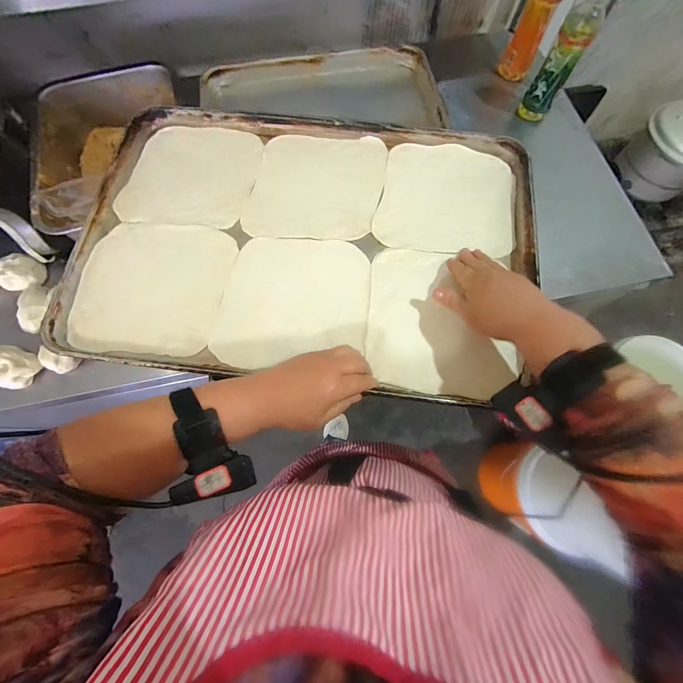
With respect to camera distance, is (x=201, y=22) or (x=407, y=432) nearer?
(x=201, y=22)

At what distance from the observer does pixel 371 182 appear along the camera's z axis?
0.451 metres

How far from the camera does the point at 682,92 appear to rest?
1155 mm

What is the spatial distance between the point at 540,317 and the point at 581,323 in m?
0.034

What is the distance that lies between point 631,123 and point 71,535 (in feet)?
6.472

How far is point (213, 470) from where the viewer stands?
0.277m

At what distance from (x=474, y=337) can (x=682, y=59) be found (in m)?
1.580

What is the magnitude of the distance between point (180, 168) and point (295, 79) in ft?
0.953

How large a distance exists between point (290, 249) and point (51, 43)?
2.596 feet

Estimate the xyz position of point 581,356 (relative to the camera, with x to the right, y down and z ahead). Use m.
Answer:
(0.204, 0.013, 0.256)

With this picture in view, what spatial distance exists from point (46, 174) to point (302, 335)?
1.783ft

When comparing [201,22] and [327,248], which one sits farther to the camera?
[201,22]

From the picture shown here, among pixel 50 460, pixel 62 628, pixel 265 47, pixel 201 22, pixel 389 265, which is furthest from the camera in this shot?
pixel 265 47

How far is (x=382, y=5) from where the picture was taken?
0.758 meters

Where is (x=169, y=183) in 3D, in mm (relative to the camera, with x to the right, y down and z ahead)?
(-258, -236, 450)

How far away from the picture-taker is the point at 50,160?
52.8 centimetres

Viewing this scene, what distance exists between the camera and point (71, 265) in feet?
1.293

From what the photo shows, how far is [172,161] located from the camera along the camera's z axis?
1.493 ft

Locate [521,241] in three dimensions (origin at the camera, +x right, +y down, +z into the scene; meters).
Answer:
(0.247, -0.137, 0.413)

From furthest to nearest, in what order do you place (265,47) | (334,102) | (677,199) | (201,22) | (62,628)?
(677,199)
(265,47)
(201,22)
(334,102)
(62,628)

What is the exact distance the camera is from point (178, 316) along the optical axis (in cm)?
39.7

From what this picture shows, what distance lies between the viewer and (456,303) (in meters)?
0.346

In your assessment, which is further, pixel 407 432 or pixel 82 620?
pixel 407 432
